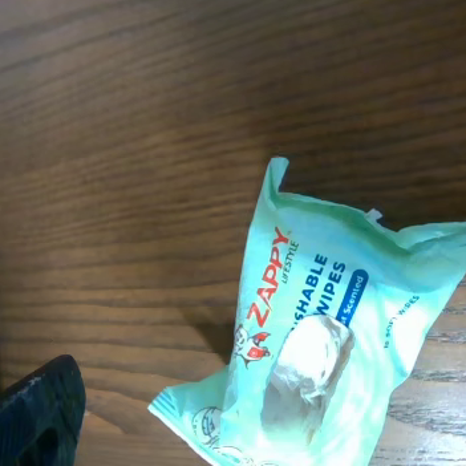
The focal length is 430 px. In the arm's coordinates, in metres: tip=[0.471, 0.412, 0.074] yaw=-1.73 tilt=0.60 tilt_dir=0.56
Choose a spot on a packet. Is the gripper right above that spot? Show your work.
Packet: pixel (348, 282)
Spot straight below the gripper: (326, 343)
Offset right in the image ≈ 0.007 m
Offset up in the image ≈ 0.019 m
Image right, in the arm's axes = (cos(yaw), sin(yaw)) = (cos(-1.73), sin(-1.73)) = (-0.159, -0.987)
Image up, in the arm's axes = (-sin(yaw), cos(yaw)) = (0.987, -0.159)
Move = offset right × image right + offset up × image up = 0.007 × (-0.159, -0.987) + 0.019 × (0.987, -0.159) = (0.018, -0.010) m
New position = tip + move = (0.471, 0.412) + (0.018, -0.010) = (0.489, 0.402) m
Distance to move = √(0.018² + (-0.010)²) = 0.021 m
Lined up (within 0.02 m)? 0.021 ≥ 0.02, so no
